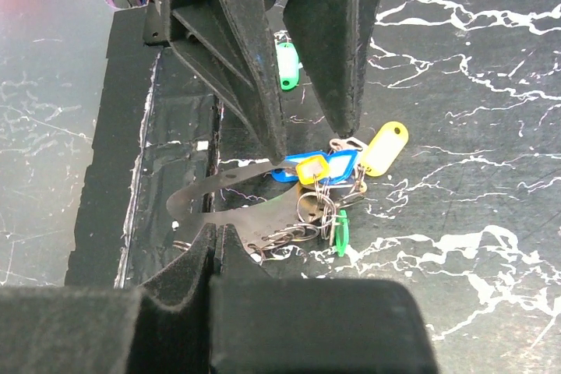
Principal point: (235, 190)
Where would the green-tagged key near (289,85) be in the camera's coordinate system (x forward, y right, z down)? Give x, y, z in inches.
(11.8, 1.9, -3.7)
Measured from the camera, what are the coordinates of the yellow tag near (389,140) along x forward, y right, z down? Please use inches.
(10.4, 4.7, -1.5)
